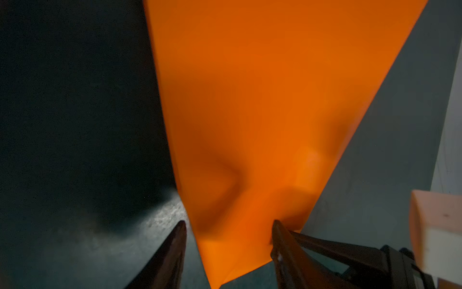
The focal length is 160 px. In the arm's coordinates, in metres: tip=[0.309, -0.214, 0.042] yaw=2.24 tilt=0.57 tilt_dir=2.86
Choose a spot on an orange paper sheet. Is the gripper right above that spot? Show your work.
Orange paper sheet: at (272, 71)
Spot straight below the gripper: (208, 207)
Offset right in the image ≈ 0.034 m
Offset up in the image ≈ 0.089 m
Image right, in the arm's axes = (cos(yaw), sin(yaw)) = (cos(2.24), sin(2.24)) = (-0.620, 0.784)
Image up, in the arm's axes = (-sin(yaw), cos(yaw)) = (-0.784, -0.620)
Move = offset right * image right + offset up * image up = 0.034 * (-0.620, 0.784) + 0.089 * (-0.784, -0.620) = (-0.091, -0.029) m
New position = tip + move = (0.309, -0.214) + (-0.091, -0.029) = (0.218, -0.243) m
Length of the move = sqrt((-0.091)^2 + (-0.029)^2) = 0.096 m
Lined up (within 0.02 m)? 0.096 >= 0.02, so no
